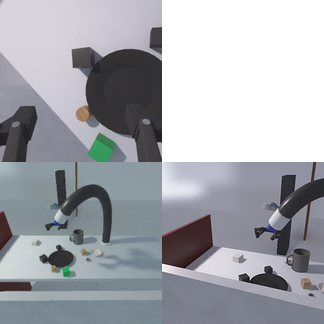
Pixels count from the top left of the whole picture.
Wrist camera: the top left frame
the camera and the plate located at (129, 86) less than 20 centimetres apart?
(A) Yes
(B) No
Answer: (B) No
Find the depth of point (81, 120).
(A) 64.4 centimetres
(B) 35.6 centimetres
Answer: (B) 35.6 centimetres
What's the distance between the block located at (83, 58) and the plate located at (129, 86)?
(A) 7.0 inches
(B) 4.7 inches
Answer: (B) 4.7 inches
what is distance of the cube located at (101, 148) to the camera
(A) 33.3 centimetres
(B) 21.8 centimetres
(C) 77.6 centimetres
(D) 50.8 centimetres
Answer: (A) 33.3 centimetres
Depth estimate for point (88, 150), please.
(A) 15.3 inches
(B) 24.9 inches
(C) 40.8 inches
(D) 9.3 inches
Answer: (C) 40.8 inches
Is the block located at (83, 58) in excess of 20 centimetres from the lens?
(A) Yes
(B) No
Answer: (A) Yes
